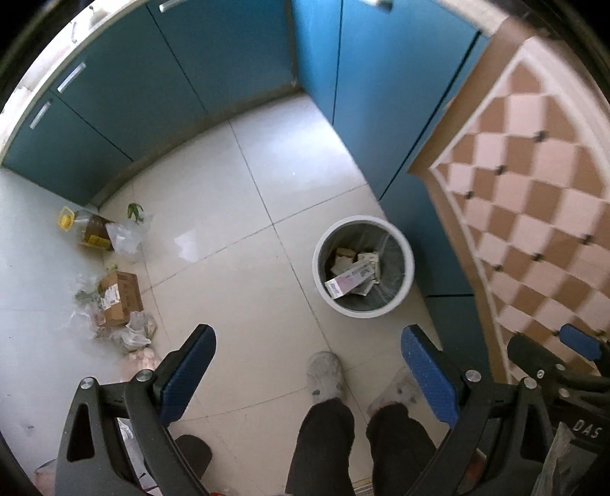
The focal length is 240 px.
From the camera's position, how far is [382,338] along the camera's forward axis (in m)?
0.745

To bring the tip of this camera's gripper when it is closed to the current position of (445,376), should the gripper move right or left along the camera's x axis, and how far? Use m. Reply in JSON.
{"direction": "right", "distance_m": 0.054}

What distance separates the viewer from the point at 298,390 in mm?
729

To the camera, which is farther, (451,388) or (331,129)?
(331,129)

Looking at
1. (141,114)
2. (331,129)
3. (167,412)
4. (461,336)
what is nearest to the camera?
(167,412)

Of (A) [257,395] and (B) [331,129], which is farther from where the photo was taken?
(B) [331,129]

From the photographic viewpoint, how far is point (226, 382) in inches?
29.30

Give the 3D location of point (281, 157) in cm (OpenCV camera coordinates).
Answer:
(-9.4, -40.3, 87.1)

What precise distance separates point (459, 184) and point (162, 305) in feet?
3.326

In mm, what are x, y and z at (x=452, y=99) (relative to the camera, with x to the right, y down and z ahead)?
(194, -206, 203)

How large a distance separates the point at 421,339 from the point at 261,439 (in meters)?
0.944

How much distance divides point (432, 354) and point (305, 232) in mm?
747

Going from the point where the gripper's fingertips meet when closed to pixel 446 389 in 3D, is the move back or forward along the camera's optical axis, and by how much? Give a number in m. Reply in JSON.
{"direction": "back", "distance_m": 0.067}

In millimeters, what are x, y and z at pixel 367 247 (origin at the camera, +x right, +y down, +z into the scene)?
(187, -27, 672)

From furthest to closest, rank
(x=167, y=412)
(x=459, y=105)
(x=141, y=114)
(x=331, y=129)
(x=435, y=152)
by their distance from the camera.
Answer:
(x=331, y=129) → (x=141, y=114) → (x=435, y=152) → (x=459, y=105) → (x=167, y=412)

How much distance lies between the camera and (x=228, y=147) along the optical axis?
0.894 m

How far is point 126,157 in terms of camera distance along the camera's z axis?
0.735m

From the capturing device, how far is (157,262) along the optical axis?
0.829 m

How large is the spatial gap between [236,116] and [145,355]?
1.137m

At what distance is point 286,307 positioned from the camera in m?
0.778

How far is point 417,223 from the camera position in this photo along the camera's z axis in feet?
1.694

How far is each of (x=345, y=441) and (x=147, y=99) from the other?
3.967 feet

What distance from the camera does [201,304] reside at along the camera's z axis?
79.4 cm

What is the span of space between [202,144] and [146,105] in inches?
14.17

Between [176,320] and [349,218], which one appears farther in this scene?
[176,320]

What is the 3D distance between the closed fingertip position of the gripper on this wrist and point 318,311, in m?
0.660

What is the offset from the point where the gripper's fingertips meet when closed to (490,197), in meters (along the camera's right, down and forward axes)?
(0.252, -0.116, 0.099)
